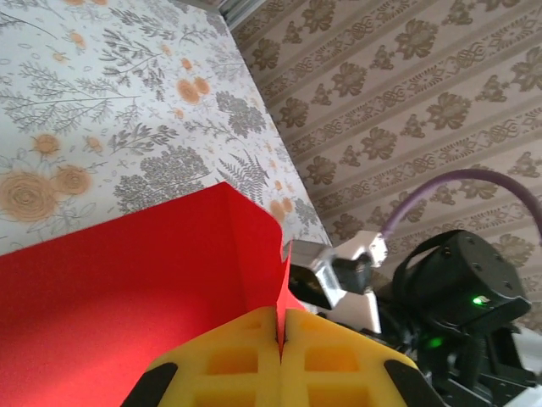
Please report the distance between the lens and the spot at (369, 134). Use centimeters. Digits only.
66.4
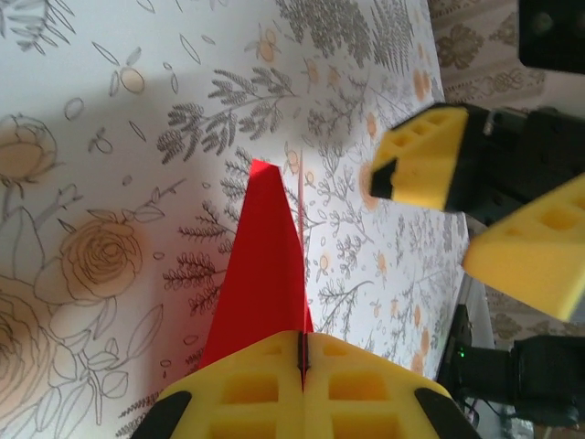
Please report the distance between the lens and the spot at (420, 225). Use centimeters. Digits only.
40.0
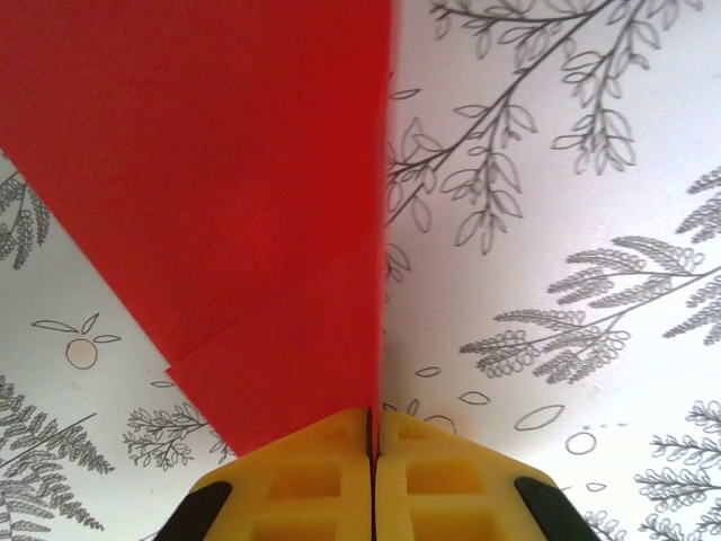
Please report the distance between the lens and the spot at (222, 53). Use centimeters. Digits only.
8.6
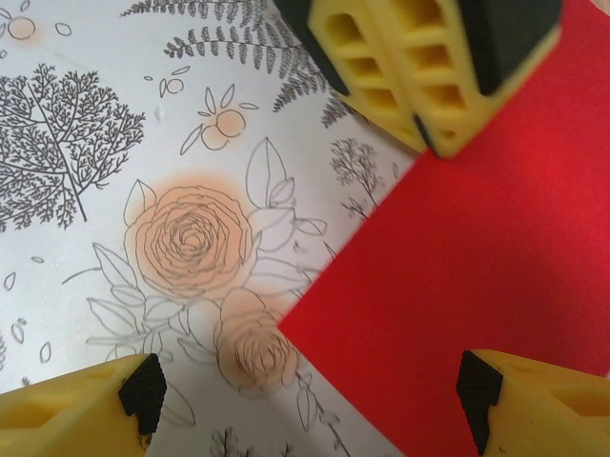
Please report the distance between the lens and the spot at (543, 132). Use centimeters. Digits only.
14.2
